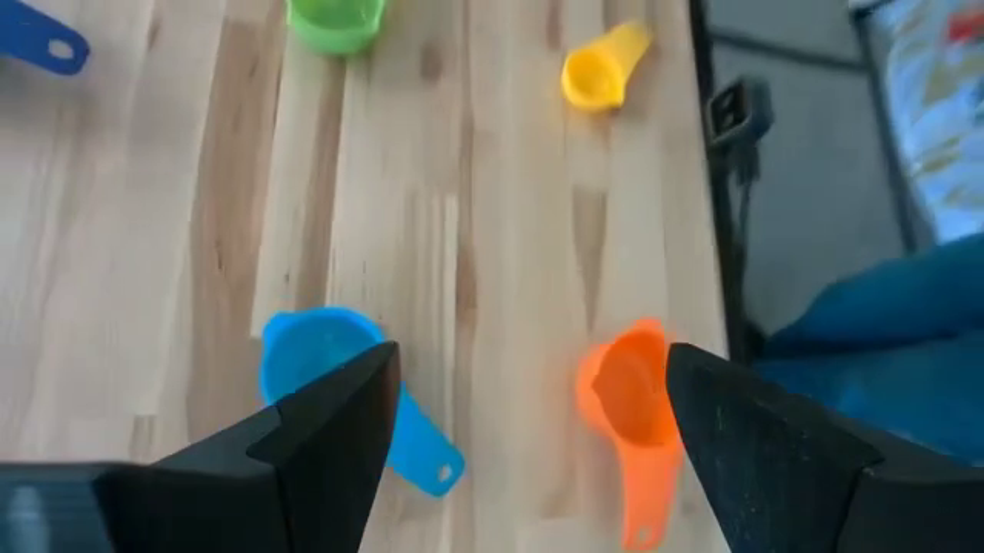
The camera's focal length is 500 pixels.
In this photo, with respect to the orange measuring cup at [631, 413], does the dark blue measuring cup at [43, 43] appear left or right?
Left
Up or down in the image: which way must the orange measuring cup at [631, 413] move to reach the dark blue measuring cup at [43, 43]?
Up
